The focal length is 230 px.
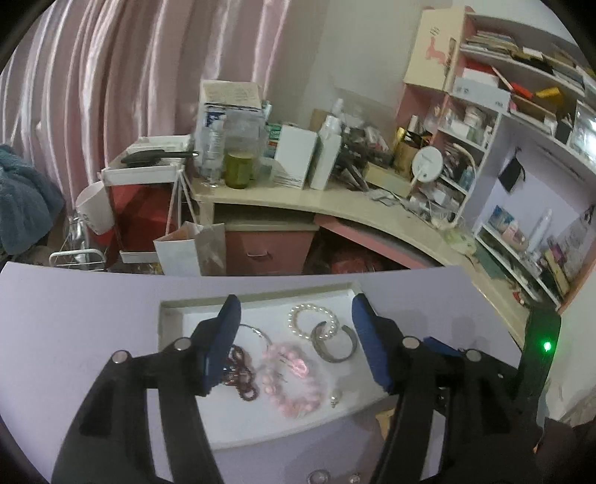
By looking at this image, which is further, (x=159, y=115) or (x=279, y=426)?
(x=159, y=115)

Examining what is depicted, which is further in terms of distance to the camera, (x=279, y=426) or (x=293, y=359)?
(x=293, y=359)

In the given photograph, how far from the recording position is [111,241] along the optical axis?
1.612ft

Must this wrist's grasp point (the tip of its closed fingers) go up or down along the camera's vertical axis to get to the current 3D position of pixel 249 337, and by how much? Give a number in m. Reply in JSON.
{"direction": "down", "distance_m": 0.085}

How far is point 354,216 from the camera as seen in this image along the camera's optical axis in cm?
67.9

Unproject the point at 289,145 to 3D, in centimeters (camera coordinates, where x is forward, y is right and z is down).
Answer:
(63.5, -2.3, -29.2)

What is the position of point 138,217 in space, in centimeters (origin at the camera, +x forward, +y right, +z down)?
(49.7, -41.9, -6.9)

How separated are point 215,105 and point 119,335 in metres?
0.63

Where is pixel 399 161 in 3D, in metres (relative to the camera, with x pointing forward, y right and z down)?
(0.984, 0.495, -0.400)

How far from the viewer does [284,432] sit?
18.1cm

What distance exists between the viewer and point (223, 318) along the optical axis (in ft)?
0.31

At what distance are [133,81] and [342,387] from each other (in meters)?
1.05

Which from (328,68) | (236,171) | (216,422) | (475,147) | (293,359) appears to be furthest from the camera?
(328,68)

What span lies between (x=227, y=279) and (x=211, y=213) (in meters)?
0.28

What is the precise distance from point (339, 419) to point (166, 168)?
56.1 cm

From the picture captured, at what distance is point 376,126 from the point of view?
98.8 centimetres

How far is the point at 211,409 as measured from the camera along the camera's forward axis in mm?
183

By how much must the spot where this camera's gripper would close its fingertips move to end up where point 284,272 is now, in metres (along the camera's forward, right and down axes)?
(0.712, -0.046, 0.071)

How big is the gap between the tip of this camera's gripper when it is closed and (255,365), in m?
0.16

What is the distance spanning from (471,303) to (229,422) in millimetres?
566

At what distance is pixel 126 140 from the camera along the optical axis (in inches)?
24.98

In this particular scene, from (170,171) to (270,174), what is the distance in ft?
1.05

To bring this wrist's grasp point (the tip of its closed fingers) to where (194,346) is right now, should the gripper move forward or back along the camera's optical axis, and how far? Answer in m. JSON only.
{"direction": "back", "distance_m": 0.056}

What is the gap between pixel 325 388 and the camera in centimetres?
23.5

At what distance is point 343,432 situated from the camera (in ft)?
0.62

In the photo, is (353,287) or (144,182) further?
(144,182)

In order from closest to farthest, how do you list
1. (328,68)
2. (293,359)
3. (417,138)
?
1. (293,359)
2. (328,68)
3. (417,138)
